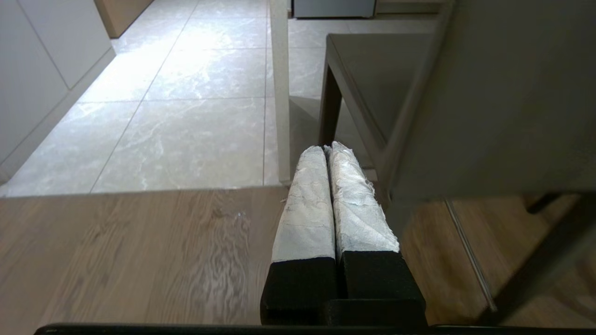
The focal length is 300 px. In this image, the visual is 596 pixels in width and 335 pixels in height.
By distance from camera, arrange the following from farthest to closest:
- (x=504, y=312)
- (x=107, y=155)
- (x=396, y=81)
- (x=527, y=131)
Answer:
(x=107, y=155) → (x=504, y=312) → (x=396, y=81) → (x=527, y=131)

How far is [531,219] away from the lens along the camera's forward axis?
39.03 inches

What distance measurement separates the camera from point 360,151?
4.048 feet

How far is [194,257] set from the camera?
88.0cm

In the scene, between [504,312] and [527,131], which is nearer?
[527,131]

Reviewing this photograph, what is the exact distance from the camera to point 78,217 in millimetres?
975

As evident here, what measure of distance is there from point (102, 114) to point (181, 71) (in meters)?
0.489

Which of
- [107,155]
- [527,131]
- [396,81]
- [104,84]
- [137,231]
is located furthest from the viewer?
[104,84]

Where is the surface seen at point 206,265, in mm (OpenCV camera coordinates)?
(-264, 270, 864)

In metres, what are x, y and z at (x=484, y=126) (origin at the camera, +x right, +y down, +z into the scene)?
(0.171, -0.042, 0.276)

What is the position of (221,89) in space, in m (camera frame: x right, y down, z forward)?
(-0.392, -0.421, 1.543)

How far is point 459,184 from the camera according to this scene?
336mm

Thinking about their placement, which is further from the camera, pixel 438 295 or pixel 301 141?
pixel 301 141

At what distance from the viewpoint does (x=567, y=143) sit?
0.304 meters

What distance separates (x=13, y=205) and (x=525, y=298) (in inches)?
58.40

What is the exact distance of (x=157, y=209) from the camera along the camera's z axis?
1000 mm

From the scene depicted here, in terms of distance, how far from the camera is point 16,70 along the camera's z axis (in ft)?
3.714

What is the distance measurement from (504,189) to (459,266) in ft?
2.051

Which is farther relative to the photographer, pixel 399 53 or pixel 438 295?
pixel 438 295

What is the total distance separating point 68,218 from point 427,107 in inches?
44.46

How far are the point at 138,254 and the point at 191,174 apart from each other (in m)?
0.334

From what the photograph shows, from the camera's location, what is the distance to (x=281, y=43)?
750mm

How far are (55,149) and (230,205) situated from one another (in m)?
0.798
